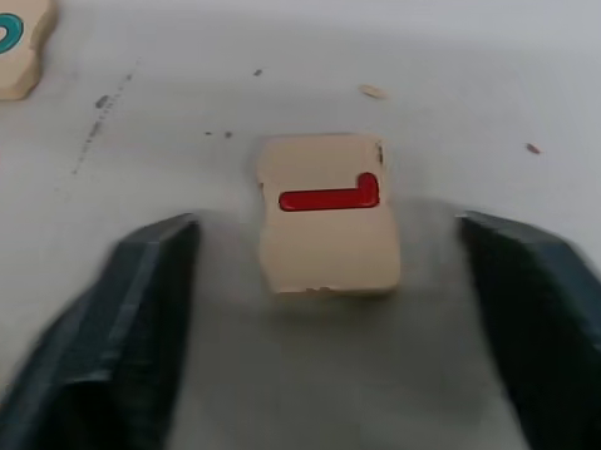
[request] What's the front-to-back distance from the point at (198, 319) to the point at (158, 8), relative to the camera? A rough figure will do.
[reply] Something like 4 cm.
[request] What's the camera depth reading for the point at (527, 113)? A rough figure will do.
[reply] Its depth is about 12 cm.
[request] How far back from the lens is the point at (25, 384)? A rough figure will do.
[reply] 6 cm from the camera.
[request] Estimate the distance from the camera to the point at (252, 134). A rough figure will do.
[reply] That's 11 cm.
[request] The point at (158, 8) is how far from the point at (338, 247)? A rough figure will do.
[reply] Close to 9 cm.
[request] For this image, determine the depth of the point at (338, 247). A rough figure will do.
[reply] 10 cm, roughly.
